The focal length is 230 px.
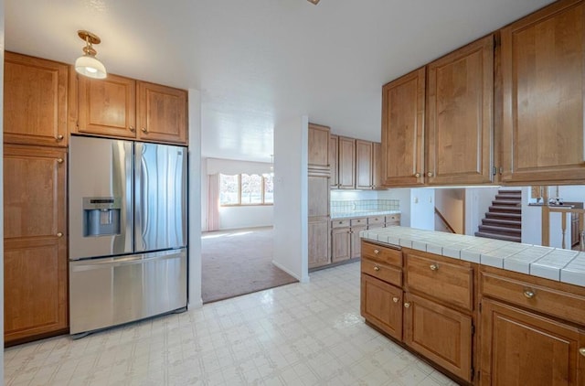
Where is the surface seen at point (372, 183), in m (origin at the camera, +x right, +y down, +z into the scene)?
(1.66, -0.20, 4.85)

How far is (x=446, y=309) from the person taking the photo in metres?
1.59

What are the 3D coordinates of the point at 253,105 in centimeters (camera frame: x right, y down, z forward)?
(-49, -110, 293)

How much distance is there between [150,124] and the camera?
232 centimetres

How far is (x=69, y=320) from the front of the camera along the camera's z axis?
2.00m

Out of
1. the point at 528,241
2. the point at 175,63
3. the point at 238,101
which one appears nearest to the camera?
the point at 175,63

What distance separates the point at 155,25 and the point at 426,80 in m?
2.08

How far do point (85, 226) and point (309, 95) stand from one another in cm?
251

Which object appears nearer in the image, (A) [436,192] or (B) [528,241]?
(B) [528,241]

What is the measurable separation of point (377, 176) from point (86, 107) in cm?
468

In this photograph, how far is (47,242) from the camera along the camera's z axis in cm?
197

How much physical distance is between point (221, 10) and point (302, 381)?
8.04 feet

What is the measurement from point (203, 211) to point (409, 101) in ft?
21.7

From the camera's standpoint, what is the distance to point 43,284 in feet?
6.41

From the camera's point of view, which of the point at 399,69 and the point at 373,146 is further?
the point at 373,146

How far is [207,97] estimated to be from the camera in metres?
2.70

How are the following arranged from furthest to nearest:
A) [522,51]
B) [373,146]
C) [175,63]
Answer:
[373,146]
[175,63]
[522,51]

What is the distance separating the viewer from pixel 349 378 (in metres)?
1.62

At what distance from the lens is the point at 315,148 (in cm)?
369

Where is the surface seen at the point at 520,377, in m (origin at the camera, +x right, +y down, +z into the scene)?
(1.23, 1.00, 1.26)

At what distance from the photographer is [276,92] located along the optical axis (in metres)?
2.55

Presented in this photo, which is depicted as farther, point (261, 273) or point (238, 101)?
point (261, 273)

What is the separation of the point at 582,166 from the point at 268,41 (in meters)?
2.02
